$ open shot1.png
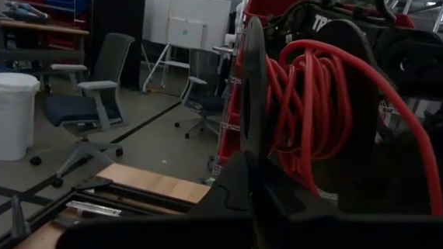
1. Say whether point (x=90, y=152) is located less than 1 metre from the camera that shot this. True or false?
False.
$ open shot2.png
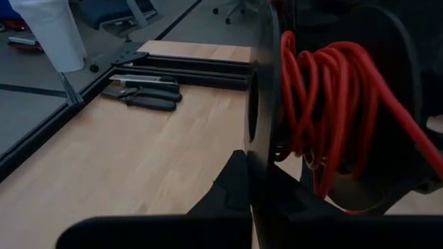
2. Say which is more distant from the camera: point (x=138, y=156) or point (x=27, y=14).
Point (x=27, y=14).
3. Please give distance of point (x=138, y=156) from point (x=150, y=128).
Around 0.06 metres.
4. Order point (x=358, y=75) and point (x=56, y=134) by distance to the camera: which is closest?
Point (x=358, y=75).
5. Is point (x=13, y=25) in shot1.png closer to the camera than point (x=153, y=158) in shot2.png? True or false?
False.
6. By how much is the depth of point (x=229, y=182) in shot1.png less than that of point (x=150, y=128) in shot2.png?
0.33 metres.
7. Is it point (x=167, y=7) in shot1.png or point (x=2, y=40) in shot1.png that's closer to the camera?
Point (x=2, y=40) in shot1.png.
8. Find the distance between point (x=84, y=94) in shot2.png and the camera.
Around 0.46 metres.
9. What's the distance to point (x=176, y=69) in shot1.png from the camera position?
Around 4.90 metres.
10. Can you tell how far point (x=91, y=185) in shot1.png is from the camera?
Around 0.56 metres.
